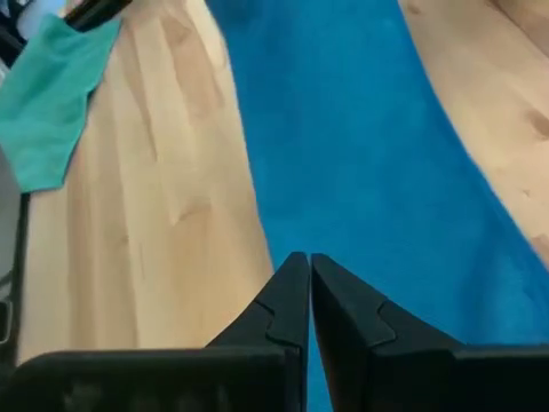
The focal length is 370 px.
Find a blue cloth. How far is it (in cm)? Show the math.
Position in the image: (373, 192)
Edge pixels: (266, 237), (453, 131)
Size in the image = √((453 − 266)² + (237 − 131)²) = 215 px
True size ≈ 14.0 cm
Distance = focal length × true size / size in the image = 370 × 14.0 / 215 = 24.1 cm
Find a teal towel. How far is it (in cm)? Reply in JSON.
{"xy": [38, 107], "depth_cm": 50.4}
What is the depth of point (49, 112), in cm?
48.9
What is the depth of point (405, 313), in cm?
7.0
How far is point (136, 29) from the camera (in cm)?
50.7
